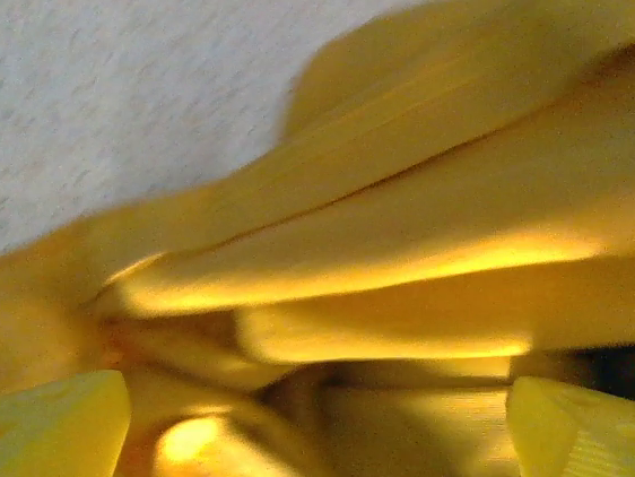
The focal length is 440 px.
Hey, which is nearer the camera, pixel (48, 83) or pixel (164, 431)?
[A] pixel (48, 83) [B] pixel (164, 431)
Answer: B
Relative to the camera, is pixel (52, 111) nearer than pixel (446, 350)?
[A] Yes [B] No
Answer: B
Depth reading at pixel (170, 182)?
[A] 0.224 metres [B] 0.077 metres [C] 0.131 metres
Answer: A
